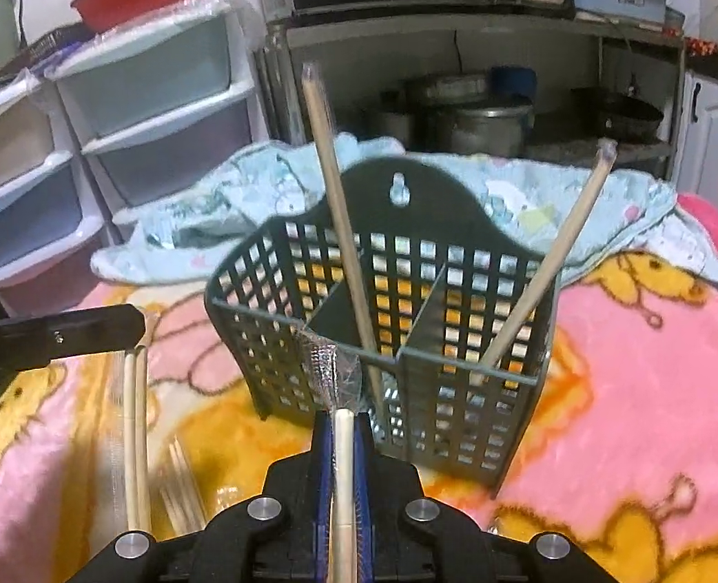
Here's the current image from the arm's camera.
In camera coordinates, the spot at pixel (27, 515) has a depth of 22 cm.
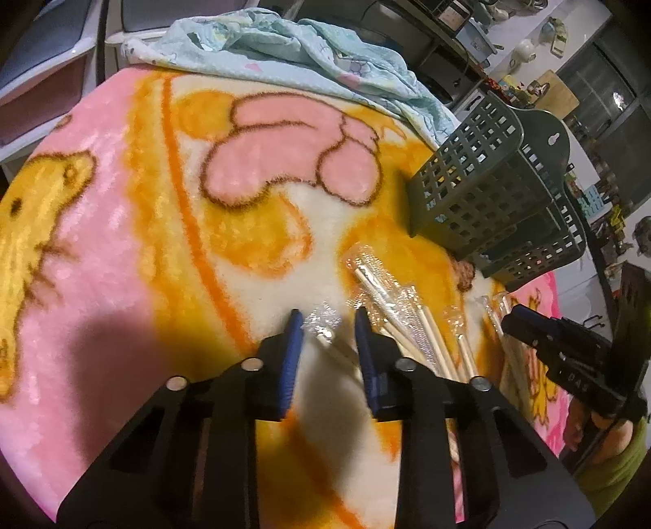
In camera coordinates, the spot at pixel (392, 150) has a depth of 24 cm.
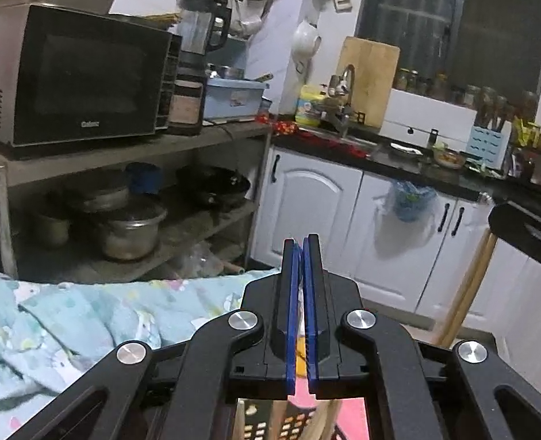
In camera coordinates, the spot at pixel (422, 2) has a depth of 169 cm.
